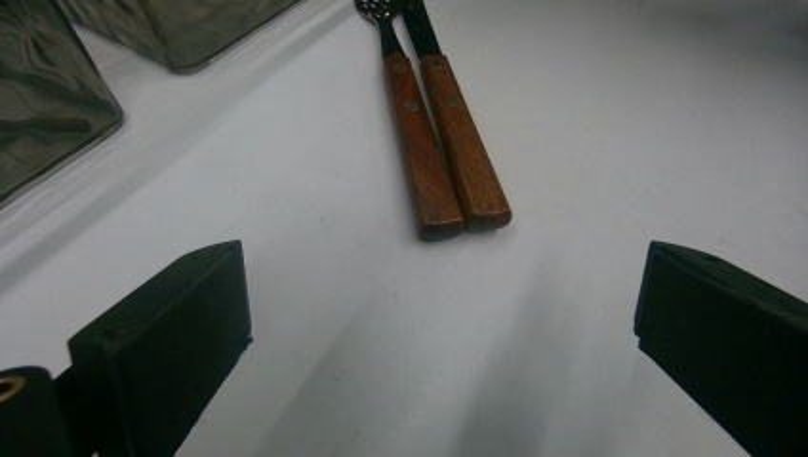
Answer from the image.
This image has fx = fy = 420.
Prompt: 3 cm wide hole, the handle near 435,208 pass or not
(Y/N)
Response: Y

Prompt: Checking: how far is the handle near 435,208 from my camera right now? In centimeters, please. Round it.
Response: 14 cm

